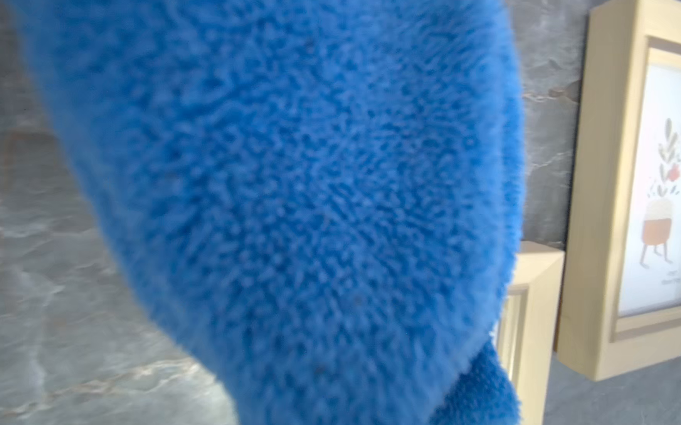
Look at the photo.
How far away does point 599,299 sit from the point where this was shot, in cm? 14.7
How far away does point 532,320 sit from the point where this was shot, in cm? 12.8
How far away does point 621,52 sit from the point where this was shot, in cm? 13.5
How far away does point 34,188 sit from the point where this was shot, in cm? 8.4
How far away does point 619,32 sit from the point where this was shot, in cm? 13.5
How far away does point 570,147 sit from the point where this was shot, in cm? 15.1
